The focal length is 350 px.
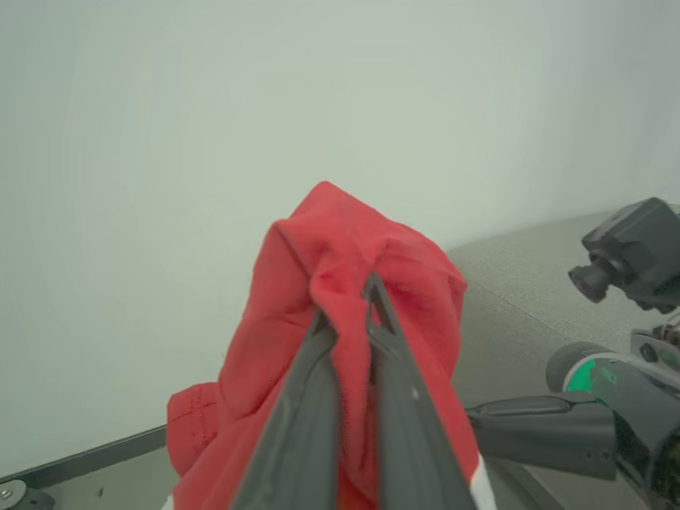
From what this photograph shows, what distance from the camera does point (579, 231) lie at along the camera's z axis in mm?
745

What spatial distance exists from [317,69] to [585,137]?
0.728 metres

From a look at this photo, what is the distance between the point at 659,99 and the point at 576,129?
15.28 inches

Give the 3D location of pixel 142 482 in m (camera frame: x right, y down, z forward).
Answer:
(-0.339, 0.389, 0.567)

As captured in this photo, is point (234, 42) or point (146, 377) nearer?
point (234, 42)

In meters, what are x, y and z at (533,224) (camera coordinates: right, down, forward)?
(0.509, -0.081, 0.889)

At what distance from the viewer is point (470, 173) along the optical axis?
27.92 inches

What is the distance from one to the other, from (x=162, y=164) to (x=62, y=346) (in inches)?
11.66

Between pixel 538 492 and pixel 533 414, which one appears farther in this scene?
pixel 538 492

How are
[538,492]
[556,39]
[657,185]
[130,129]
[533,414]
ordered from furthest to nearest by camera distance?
[657,185], [556,39], [538,492], [130,129], [533,414]

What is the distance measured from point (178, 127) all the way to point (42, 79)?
13.8 cm

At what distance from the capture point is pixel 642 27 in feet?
2.476

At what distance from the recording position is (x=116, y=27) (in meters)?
0.374

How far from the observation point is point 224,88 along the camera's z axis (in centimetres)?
44.8

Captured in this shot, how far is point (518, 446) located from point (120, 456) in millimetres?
704

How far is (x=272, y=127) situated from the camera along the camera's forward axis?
496 millimetres

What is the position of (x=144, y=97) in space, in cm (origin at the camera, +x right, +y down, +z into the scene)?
(-22.9, -18.5, 41.2)

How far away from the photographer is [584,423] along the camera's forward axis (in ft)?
0.469

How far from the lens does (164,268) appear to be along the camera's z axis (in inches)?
19.89

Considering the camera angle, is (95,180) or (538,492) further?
(538,492)

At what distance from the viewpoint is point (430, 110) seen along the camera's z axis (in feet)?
1.975

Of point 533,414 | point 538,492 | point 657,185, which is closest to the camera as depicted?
point 533,414

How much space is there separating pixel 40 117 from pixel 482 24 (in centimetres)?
64.0
